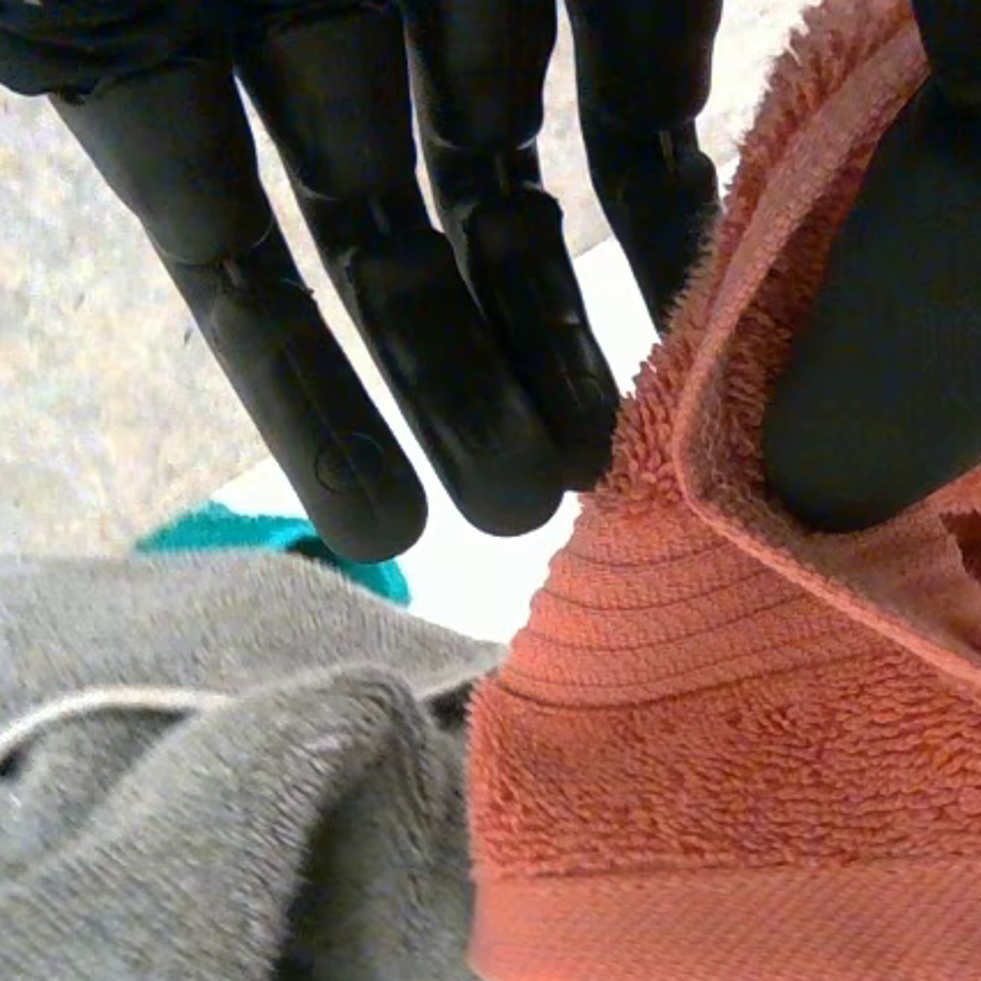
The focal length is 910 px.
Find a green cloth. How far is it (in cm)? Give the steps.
Location: (208, 530)
Edges: (172, 524), (402, 572)
Size in pixels = √((402 - 172)² + (572 - 524)²) = 235 px
Actual size ≈ 8.8 cm
Depth = focal length · actual size / size in pixels = 910 · 8.8 / 235 = 34.1 cm
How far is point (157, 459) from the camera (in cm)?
62.8
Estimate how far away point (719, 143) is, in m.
0.73
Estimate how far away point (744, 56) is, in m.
0.71
